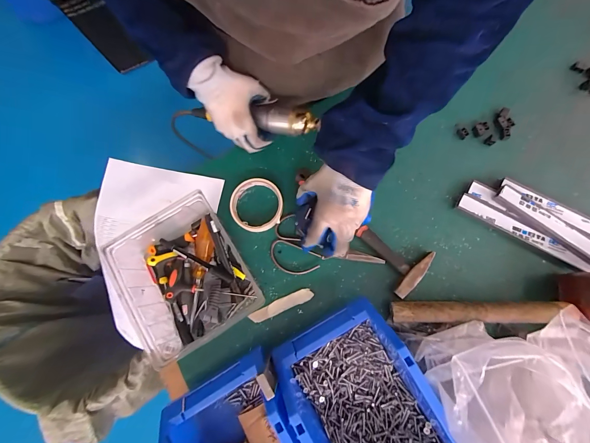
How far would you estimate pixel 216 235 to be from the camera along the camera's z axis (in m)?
0.435

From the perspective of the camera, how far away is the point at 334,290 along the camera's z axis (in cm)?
45.1

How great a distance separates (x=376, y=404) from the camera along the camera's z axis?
15.42 inches

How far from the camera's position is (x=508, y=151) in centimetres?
48.8

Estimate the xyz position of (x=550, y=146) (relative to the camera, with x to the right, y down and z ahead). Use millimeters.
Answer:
(446, -130, 489)

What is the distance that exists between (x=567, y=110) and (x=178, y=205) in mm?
687

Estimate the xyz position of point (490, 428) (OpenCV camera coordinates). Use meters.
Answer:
(0.214, 0.226, 0.306)

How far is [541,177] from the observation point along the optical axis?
1.538ft

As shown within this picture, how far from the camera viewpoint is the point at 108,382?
679 millimetres

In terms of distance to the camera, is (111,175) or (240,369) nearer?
(240,369)

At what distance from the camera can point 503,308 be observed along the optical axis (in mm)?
400

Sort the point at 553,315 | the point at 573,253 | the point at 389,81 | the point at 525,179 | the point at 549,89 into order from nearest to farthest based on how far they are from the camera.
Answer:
the point at 389,81 < the point at 553,315 < the point at 573,253 < the point at 525,179 < the point at 549,89

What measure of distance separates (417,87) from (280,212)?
10.17 inches

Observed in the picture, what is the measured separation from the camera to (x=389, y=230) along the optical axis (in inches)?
18.41

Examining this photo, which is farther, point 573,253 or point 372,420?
point 573,253

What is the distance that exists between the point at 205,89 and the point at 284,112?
0.119 metres

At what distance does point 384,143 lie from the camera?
342mm

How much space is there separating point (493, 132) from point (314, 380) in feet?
1.636

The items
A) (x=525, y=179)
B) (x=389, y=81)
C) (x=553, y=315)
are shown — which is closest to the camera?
(x=389, y=81)

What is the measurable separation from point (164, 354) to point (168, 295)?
8.1 cm

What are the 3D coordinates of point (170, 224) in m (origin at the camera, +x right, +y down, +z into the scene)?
(-0.200, 0.005, 0.450)

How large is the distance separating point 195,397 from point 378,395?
0.253 m

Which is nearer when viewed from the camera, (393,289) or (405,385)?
(405,385)
